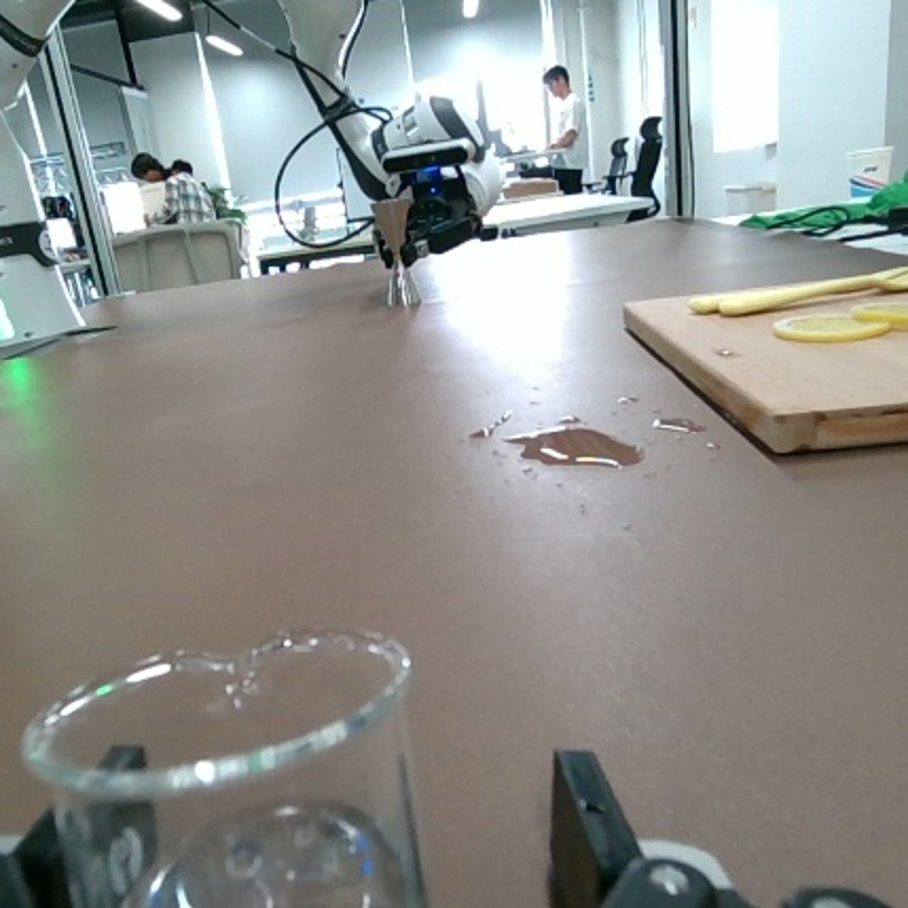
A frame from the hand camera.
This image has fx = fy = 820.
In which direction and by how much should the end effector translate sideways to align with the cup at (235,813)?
left 1.6 centimeters

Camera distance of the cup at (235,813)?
12.4 centimeters

